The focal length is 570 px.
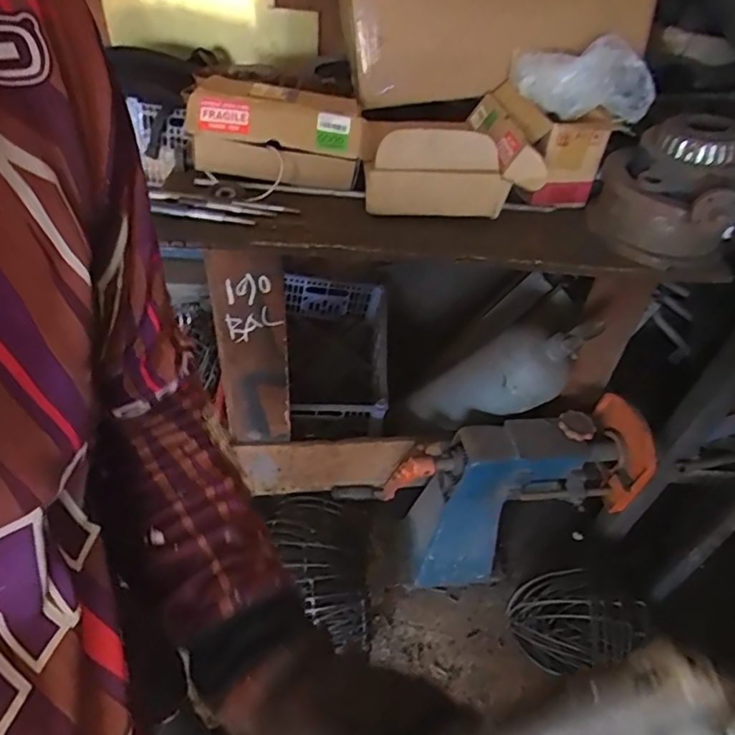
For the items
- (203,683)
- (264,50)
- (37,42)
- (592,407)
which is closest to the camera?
(37,42)

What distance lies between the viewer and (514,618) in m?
1.277

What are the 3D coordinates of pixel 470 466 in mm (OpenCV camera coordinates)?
(195, 188, 1091)

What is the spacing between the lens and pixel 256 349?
3.389 ft

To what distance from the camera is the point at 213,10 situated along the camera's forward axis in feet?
5.323

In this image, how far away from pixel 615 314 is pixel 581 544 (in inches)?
26.87

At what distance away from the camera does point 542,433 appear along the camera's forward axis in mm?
1107

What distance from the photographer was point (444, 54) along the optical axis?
1.165 metres

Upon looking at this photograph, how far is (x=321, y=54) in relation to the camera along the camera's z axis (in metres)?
1.629

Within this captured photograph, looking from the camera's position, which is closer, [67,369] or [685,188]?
[67,369]

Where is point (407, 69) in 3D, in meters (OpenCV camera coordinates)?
(0.084, -0.630, 1.216)

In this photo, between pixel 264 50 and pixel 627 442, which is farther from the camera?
pixel 264 50

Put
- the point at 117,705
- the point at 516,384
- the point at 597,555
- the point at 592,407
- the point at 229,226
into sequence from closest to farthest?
the point at 117,705 → the point at 229,226 → the point at 516,384 → the point at 592,407 → the point at 597,555

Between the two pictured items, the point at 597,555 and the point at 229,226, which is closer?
the point at 229,226

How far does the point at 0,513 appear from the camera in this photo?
0.192 m

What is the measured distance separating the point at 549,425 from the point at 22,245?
1045mm

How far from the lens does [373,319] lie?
1615 mm

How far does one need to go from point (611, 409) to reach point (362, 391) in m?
0.609

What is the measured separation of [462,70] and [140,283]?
3.371ft

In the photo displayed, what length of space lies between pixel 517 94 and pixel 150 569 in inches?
37.82

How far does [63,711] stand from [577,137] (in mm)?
993

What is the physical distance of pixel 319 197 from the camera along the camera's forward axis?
927 millimetres

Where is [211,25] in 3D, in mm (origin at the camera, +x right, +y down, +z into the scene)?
(-453, -995, 1672)
